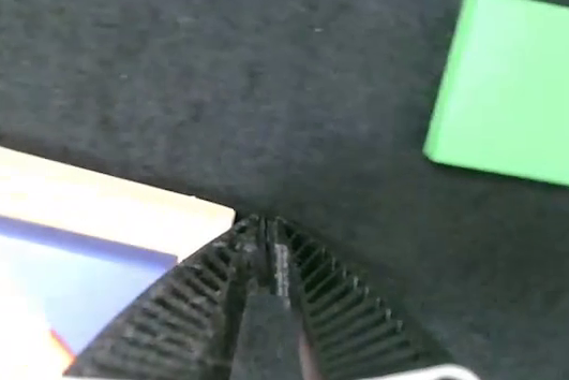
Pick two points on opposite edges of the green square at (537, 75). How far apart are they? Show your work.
Real size ≈ 3.6 cm
Opposite edges: (517, 176), (552, 4)
Apparent size = √((552 - 517)² + (176 - 4)²) = 176 px
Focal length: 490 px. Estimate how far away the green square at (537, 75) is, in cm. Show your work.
Distance = focal length × real size / apparent size = 490 × 3.6 / 176 = 10.0 cm
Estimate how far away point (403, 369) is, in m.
0.082
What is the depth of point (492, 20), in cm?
9.8
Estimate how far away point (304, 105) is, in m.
0.113
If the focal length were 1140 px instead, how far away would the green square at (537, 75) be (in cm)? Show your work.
Distance = focal length × real size / apparent size = 1140 × 3.6 / 176 = 23.3 cm
